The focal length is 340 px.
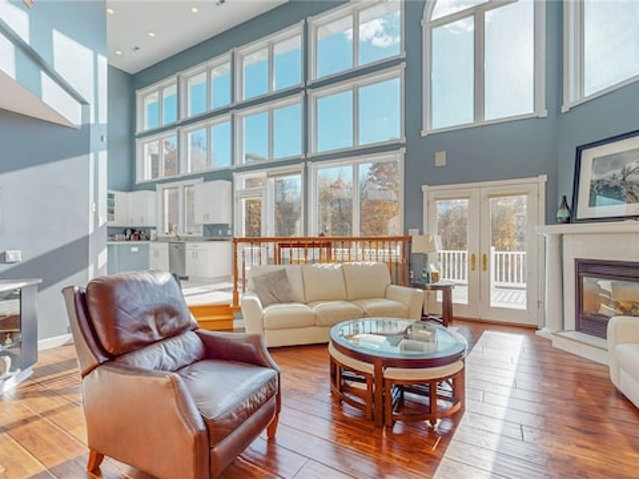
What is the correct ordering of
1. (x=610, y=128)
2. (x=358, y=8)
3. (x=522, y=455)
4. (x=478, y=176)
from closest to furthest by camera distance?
1. (x=522, y=455)
2. (x=610, y=128)
3. (x=478, y=176)
4. (x=358, y=8)

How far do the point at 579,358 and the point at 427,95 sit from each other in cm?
408

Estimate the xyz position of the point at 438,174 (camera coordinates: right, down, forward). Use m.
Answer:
(1.84, -1.00, 5.34)

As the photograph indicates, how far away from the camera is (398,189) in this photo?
18.8 ft

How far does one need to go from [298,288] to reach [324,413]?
6.43ft

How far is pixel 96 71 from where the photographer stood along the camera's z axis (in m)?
4.17

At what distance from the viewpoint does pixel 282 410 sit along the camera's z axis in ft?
8.17

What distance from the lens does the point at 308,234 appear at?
6645 mm

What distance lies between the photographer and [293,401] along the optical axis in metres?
2.62

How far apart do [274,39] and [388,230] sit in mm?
4694

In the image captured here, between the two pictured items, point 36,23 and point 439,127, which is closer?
point 36,23

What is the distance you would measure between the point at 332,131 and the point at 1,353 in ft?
18.3

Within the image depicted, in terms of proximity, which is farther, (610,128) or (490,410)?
(610,128)

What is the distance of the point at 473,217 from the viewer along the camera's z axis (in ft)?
16.8

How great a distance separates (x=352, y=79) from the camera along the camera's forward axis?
617 cm

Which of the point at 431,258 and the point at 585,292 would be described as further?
the point at 431,258

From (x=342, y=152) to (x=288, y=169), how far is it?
1.25 m

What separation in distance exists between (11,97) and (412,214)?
509cm

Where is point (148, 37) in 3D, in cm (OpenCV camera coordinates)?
(-394, -464, 778)

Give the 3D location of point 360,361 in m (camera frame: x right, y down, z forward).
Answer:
(0.28, 0.84, 2.38)

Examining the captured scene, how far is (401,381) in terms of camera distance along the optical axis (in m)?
2.26

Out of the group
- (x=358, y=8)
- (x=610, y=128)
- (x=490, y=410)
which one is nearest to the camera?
(x=490, y=410)

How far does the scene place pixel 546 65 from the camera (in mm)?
4633
